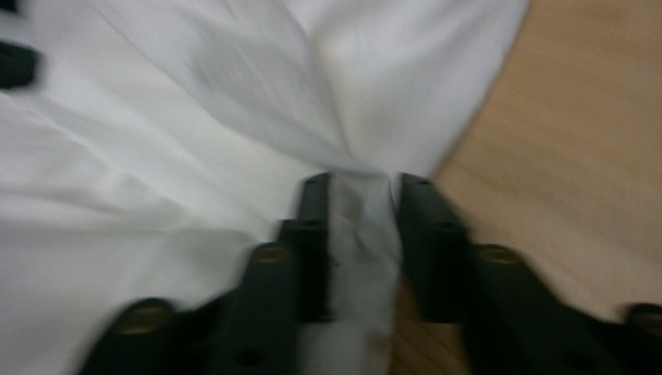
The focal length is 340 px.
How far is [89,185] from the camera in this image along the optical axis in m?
0.131

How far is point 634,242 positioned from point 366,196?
0.311ft

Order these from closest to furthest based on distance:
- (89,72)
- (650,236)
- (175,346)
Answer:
(175,346)
(650,236)
(89,72)

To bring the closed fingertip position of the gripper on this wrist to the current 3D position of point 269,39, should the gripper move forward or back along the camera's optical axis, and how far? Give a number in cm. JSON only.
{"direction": "forward", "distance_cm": 3.4}

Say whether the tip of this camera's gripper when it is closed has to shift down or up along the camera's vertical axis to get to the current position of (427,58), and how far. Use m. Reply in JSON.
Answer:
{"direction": "up", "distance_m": 0.054}

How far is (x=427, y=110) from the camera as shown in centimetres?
11.7

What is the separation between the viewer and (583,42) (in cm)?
14.2

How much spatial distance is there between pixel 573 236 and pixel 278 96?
120 millimetres

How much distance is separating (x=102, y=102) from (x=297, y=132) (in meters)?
0.094

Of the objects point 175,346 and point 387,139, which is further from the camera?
point 387,139

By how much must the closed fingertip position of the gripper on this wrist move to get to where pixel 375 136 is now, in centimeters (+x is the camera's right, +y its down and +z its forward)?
(0.7, -2.4, 0.5)

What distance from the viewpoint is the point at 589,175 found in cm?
12.6

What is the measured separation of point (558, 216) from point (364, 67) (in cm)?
9.1

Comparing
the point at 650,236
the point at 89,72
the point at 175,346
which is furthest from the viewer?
the point at 89,72

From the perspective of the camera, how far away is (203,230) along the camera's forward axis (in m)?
0.115

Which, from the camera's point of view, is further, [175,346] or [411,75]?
[411,75]

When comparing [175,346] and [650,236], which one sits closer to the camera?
[175,346]

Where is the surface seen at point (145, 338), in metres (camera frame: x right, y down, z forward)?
(-0.030, 0.024, 0.054)

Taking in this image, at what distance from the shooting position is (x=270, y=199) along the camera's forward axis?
0.112m

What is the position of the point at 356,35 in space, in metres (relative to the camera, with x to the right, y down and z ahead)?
(0.011, -0.064, 0.142)

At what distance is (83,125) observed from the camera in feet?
0.472

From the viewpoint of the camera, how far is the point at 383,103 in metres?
0.121

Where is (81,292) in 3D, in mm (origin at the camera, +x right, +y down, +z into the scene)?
(-77, 33, 105)

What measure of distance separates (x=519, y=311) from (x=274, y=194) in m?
0.078

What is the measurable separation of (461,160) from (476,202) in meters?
0.020

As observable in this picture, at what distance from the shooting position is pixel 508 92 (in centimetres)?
13.8

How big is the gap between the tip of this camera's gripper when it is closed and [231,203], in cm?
4.2
